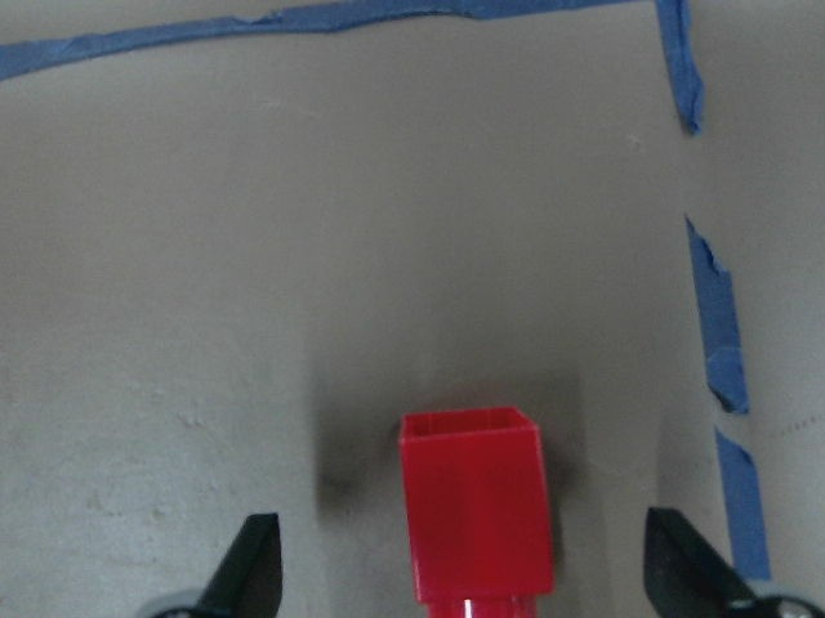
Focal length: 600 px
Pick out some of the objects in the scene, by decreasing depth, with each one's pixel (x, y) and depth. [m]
- blue tape strip: [698, 98], 0.164 m
- blue tape strip: [713, 283], 0.164 m
- blue tape strip: [741, 491], 0.164 m
- red plastic block: [478, 516], 0.131 m

